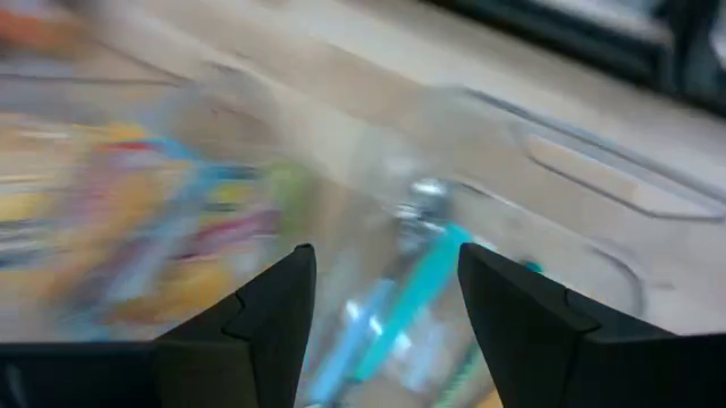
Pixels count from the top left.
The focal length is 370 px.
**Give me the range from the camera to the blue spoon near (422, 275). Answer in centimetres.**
22.4 centimetres

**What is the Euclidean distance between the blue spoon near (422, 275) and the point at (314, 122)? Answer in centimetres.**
12.9 centimetres

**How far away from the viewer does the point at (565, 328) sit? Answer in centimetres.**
6.2 centimetres

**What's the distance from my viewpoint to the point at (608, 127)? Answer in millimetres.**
220 millimetres

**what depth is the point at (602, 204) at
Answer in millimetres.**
215 millimetres

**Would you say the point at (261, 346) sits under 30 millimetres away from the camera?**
No

